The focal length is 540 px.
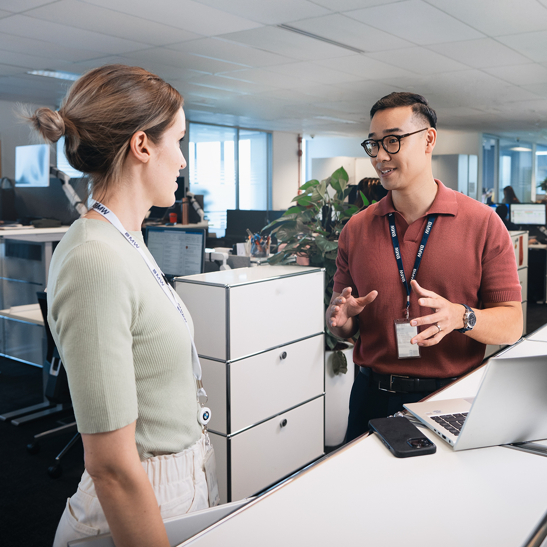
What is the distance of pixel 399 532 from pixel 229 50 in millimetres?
4999

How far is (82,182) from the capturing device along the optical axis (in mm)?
1031

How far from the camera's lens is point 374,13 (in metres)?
4.04

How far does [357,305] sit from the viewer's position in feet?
4.87

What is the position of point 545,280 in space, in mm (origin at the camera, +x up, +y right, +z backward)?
(-94, 3540, -6951)

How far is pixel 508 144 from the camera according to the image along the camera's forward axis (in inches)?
562

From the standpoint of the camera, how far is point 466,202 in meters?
1.62

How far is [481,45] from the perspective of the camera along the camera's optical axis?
494 centimetres

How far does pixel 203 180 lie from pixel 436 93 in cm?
484

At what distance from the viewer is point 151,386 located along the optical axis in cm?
95

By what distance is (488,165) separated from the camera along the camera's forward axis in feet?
43.4

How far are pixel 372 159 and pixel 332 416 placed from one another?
1.82 m

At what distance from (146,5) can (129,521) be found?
12.8 feet

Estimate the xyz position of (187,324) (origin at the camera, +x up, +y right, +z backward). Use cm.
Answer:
(-10, -16, -103)

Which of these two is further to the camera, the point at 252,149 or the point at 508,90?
the point at 252,149

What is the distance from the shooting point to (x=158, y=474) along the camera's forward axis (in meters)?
0.99

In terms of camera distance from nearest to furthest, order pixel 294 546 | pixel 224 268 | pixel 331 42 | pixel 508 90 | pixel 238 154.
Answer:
pixel 294 546 → pixel 224 268 → pixel 331 42 → pixel 508 90 → pixel 238 154

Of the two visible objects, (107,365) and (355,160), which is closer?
(107,365)

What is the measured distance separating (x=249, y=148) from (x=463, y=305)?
10.5 metres

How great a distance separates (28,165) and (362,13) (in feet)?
13.0

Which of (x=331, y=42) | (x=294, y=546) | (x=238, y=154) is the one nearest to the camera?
(x=294, y=546)

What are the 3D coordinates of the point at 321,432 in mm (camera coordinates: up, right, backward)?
(-836, 251, -2832)

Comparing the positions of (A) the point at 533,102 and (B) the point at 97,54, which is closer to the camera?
(B) the point at 97,54
